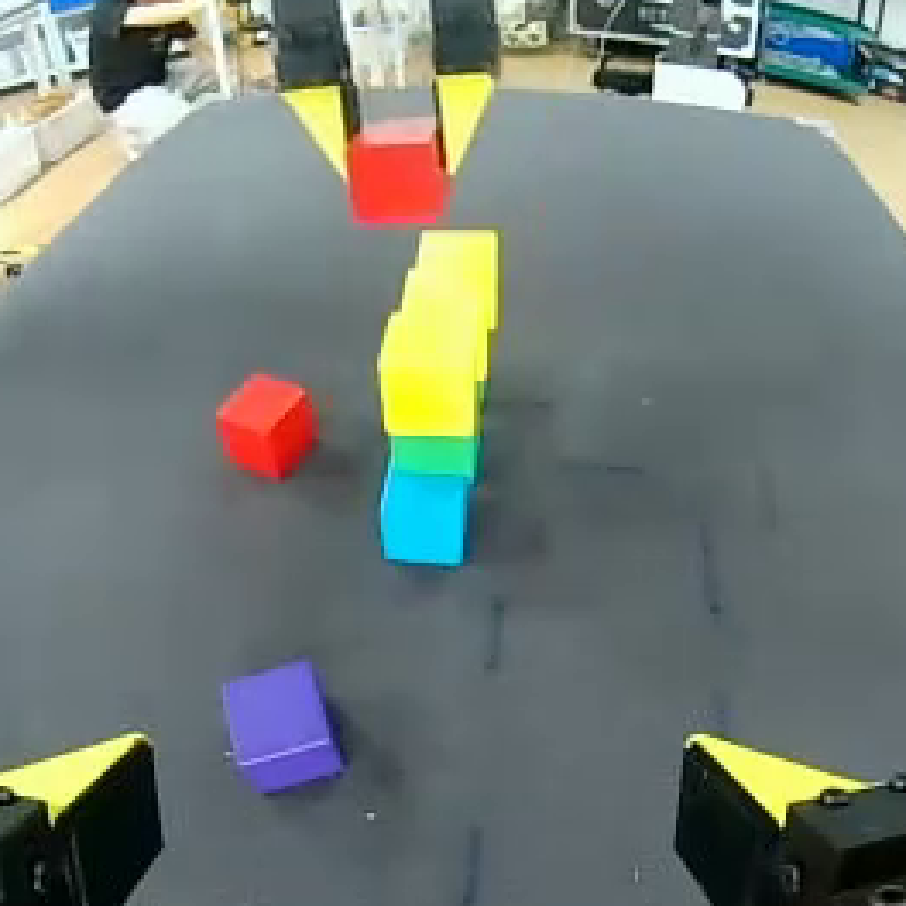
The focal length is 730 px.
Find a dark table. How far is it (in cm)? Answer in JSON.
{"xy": [835, 554], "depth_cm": 27.1}
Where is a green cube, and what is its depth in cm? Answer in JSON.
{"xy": [434, 458], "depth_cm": 26.2}
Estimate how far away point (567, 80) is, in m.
2.880
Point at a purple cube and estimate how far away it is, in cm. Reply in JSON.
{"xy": [279, 722], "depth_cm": 20.9}
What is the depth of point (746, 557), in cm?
27.4
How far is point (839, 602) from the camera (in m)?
0.257
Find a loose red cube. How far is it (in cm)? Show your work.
Pixel: (265, 427)
Endpoints: (267, 375), (267, 478)
Size in pixels = 478 − 375 = 103 px
Physical size ≈ 4.6 cm
Depth = focal length × physical size / size in pixels = 730 × 4.6 / 103 = 32.6 cm
